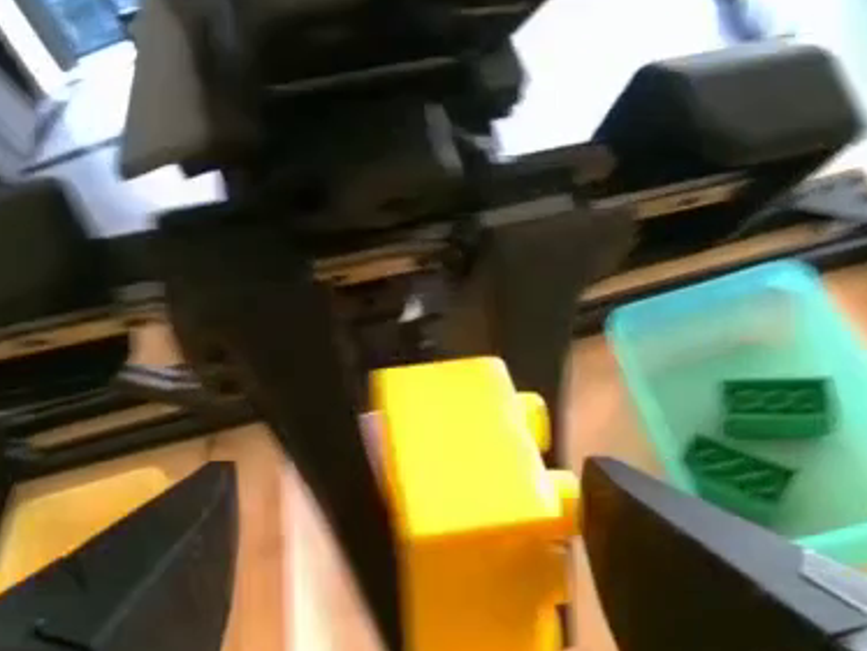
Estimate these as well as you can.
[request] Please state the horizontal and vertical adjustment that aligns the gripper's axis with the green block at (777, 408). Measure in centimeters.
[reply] Move the gripper 26.0 cm right and 13.6 cm down.
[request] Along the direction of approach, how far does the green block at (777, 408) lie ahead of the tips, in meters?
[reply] 0.333 m in the pointing direction.
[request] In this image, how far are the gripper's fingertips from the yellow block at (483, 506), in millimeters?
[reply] 10 mm in a straight line.
